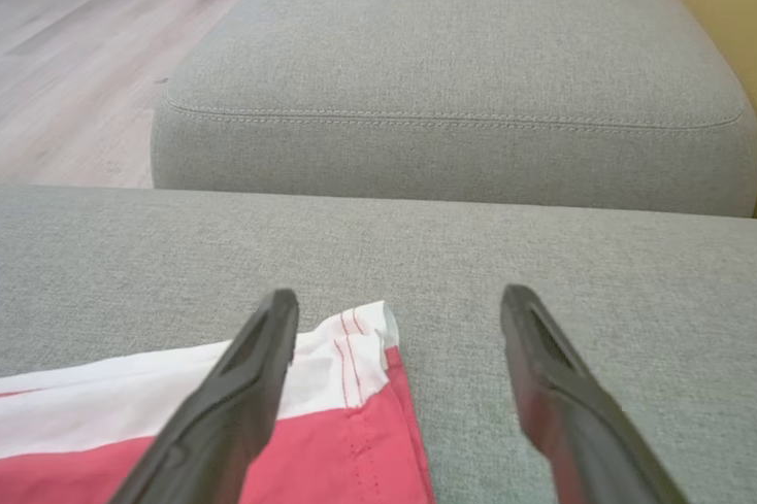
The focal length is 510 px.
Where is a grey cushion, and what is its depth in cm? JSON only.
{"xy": [461, 58], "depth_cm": 44.1}
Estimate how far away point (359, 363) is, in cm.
16.8
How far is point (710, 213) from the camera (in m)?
0.420
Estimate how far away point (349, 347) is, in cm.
17.3
